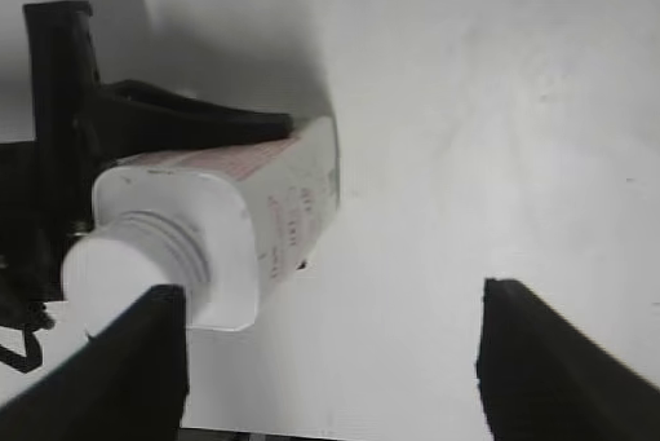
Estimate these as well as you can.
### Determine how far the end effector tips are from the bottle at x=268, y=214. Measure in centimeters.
9.5 centimetres

